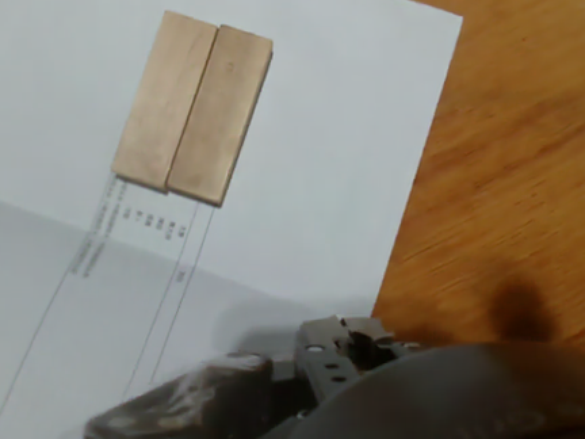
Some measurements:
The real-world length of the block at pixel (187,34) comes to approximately 7 cm.
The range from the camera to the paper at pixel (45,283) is 27 cm.
